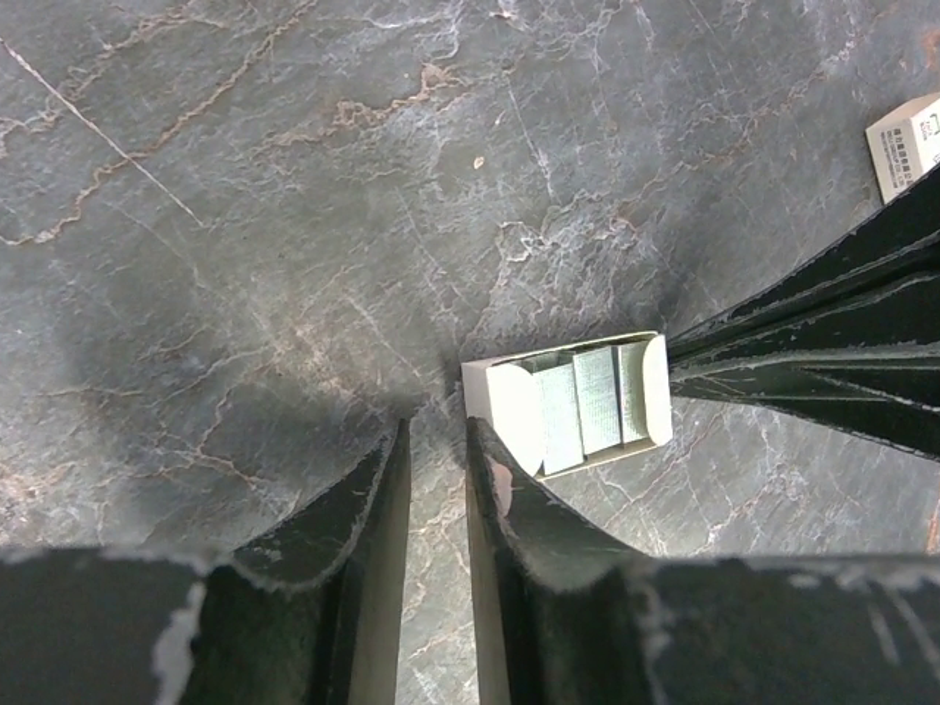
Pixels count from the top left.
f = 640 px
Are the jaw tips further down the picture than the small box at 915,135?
Yes.
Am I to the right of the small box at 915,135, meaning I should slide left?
No
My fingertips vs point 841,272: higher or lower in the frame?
In the frame, the fingertips appear lower than point 841,272.
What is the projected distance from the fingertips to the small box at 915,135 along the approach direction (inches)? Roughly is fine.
The small box at 915,135 is 4 inches ahead.
